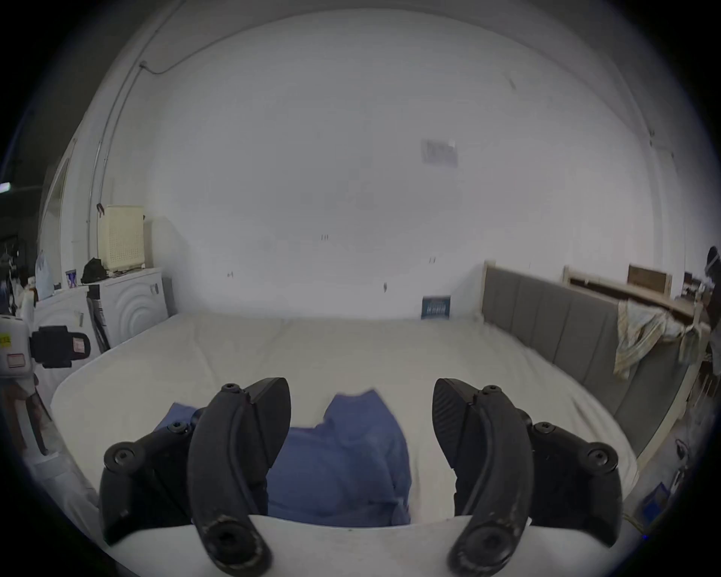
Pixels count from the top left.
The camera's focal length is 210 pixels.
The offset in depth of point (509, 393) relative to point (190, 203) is -64.8 cm.
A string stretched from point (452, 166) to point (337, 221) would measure 76.4 cm.
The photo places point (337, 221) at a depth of 114.5 cm.
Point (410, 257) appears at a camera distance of 117.7 cm.
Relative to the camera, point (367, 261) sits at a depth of 118.6 cm.
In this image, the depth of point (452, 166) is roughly 105.7 cm.
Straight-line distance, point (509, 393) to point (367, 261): 93.5 cm.
